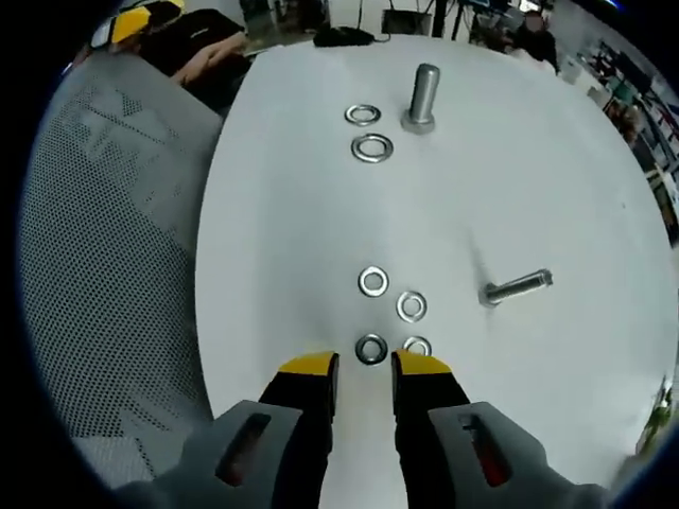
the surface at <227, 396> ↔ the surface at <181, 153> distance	24 centimetres
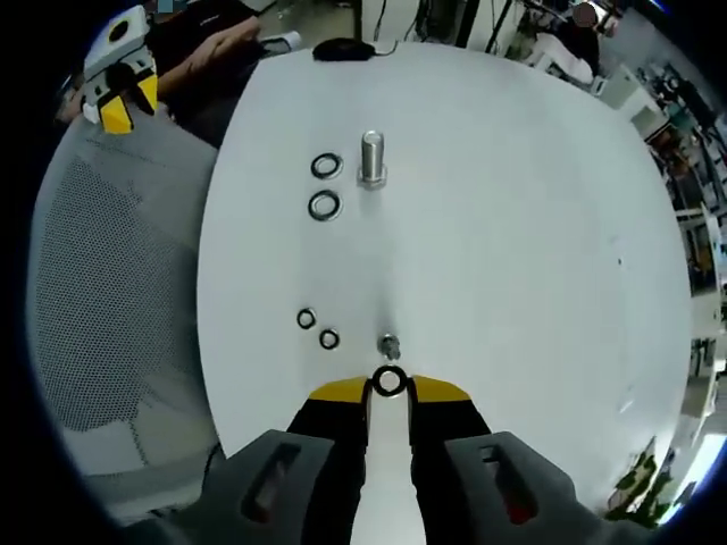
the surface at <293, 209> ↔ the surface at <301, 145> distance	9 centimetres
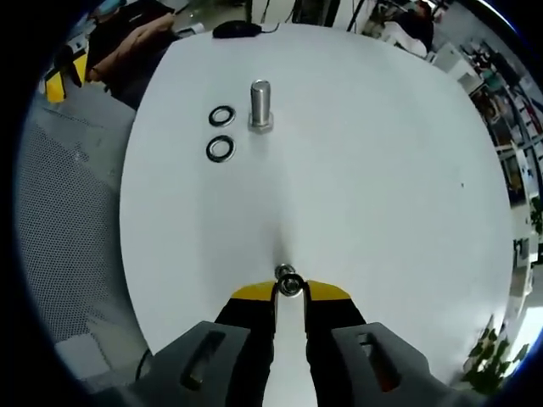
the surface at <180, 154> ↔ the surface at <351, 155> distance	22 centimetres
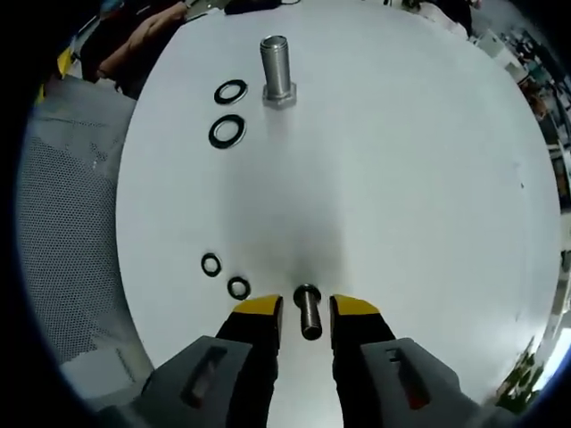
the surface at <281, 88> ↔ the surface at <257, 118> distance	4 centimetres
